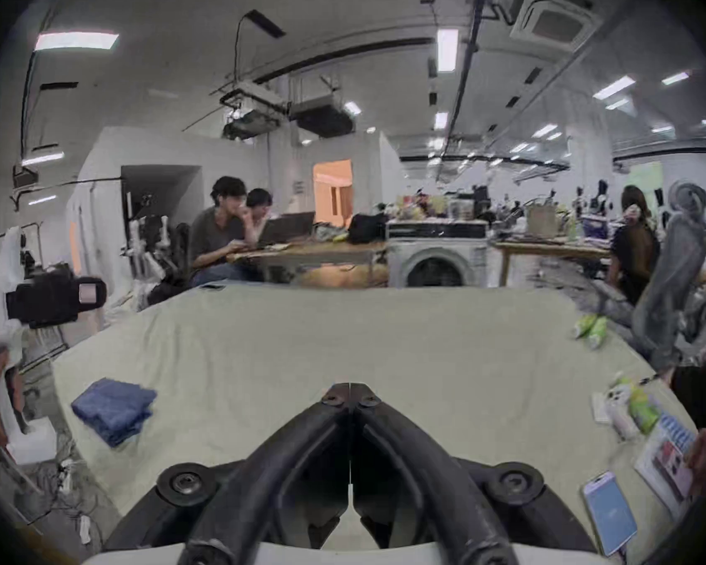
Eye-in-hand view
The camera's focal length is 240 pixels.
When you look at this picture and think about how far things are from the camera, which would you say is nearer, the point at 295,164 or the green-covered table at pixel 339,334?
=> The green-covered table at pixel 339,334.
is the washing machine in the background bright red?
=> no, the washing machine is white or light grey, not red.
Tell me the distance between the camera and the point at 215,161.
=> 4.28 m.
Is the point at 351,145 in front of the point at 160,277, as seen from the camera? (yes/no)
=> No.
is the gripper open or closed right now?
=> the gripper is closed, with its fingertips touching.
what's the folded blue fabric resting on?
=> it's lying on the table with the pale green cover.
